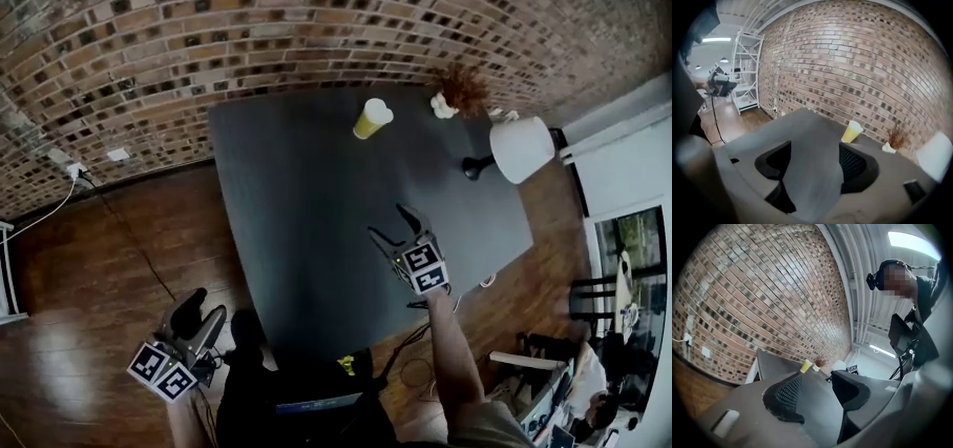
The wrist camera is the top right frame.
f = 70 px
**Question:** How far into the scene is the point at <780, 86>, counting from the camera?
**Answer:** 93.5 centimeters

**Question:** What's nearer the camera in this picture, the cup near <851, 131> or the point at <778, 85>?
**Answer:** the cup near <851, 131>

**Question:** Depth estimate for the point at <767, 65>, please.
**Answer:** 99.7 centimeters

